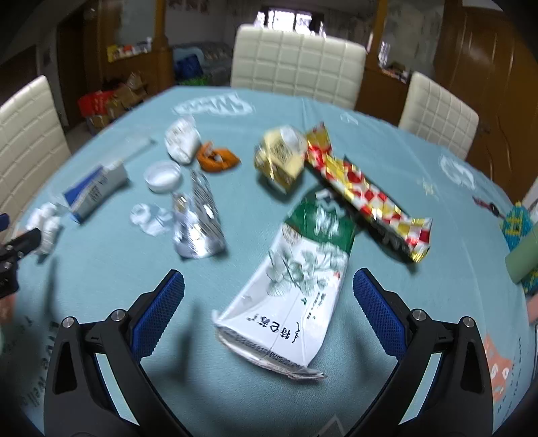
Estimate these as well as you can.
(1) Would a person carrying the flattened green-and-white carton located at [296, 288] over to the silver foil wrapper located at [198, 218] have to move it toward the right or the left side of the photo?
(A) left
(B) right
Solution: A
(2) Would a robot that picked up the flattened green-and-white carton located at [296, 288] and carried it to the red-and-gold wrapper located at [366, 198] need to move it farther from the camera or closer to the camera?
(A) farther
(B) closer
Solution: A
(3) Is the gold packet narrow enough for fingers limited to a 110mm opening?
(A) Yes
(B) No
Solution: A
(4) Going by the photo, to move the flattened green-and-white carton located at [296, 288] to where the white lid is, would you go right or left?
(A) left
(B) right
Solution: A
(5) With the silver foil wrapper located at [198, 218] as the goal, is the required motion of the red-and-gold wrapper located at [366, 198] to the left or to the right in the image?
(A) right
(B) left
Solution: B
